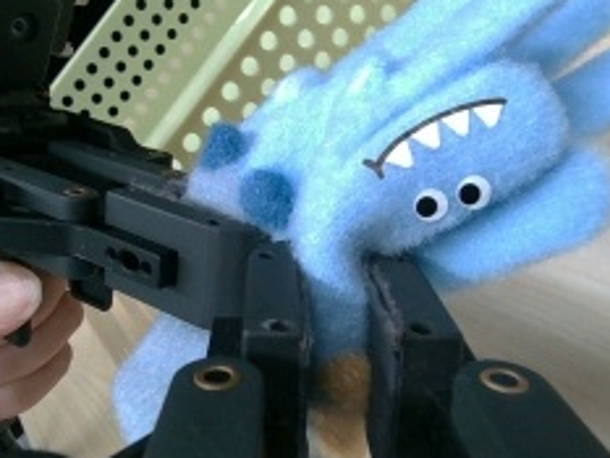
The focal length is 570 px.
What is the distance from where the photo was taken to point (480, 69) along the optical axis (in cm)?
8.7

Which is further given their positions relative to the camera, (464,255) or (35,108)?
(35,108)

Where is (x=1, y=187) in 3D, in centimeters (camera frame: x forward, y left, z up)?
(12.8, 7.0, 1.0)

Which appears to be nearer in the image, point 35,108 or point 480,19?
point 480,19

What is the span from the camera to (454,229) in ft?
0.305

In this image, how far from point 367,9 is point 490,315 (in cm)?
17.2

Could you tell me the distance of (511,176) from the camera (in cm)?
8.5

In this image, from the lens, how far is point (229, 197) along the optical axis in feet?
0.363

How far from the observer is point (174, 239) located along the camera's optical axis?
0.118m

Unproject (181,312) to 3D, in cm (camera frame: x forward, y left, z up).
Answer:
(12.0, 2.6, -1.8)

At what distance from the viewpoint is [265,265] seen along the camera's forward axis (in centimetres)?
9.3

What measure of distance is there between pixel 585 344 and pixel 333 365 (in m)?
0.131

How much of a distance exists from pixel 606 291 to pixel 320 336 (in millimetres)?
140

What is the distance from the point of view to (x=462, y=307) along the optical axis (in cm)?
22.0

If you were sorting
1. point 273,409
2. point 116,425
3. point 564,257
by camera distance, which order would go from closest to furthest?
point 273,409
point 564,257
point 116,425

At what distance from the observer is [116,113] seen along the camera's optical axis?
439 mm

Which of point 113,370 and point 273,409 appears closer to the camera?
point 273,409

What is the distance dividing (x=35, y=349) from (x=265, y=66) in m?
0.163

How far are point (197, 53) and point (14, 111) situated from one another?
299mm

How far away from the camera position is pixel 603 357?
183mm

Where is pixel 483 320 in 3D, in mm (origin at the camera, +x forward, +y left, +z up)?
(212, -65, -34)

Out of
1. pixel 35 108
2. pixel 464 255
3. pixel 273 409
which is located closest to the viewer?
pixel 273 409

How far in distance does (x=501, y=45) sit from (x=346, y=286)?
0.044 m
